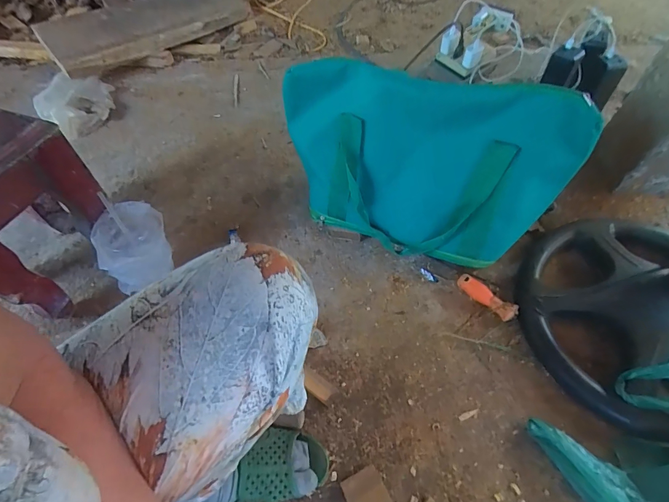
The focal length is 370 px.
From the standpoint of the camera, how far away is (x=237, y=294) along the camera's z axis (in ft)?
0.907

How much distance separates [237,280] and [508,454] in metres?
0.507

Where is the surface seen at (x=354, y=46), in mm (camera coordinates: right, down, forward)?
(66, -672, 1218)

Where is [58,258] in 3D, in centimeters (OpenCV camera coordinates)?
(-57.7, 1.6, 77.5)

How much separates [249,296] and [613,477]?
22.38 inches

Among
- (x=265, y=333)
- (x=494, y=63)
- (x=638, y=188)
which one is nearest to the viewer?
(x=265, y=333)

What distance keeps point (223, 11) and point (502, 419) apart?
1380mm

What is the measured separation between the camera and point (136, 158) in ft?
3.054

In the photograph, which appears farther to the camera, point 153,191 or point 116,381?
point 153,191

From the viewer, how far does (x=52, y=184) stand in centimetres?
60.7

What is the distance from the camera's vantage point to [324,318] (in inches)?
26.10

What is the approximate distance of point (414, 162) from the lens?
25.46 inches

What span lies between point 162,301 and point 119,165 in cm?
79.7

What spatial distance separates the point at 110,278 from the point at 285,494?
53.2 cm

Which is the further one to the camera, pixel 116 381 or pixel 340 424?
pixel 340 424

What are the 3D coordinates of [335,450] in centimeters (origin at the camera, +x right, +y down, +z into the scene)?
(0.1, 29.9, 55.7)

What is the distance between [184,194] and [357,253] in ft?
1.412

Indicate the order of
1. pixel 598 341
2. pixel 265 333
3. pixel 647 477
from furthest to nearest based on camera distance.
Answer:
pixel 598 341
pixel 647 477
pixel 265 333

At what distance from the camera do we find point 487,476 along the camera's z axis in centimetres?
53.2

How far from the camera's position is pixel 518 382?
1.980 ft

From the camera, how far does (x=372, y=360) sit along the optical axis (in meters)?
0.625

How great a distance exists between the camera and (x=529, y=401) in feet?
1.925
